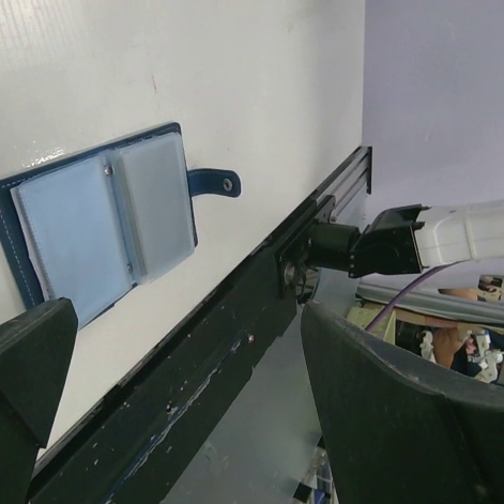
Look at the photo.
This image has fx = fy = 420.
Give the horizontal offset in the image from the fingertips to the card holder at pixel (93, 224). (Unit: m) Leave out the unit. Use signs: + is right.
-0.061
Report the distance the card holder at pixel (93, 224) lies ahead of the fingertips along the gripper's heading. (Unit: m) Leave out the unit.
0.095
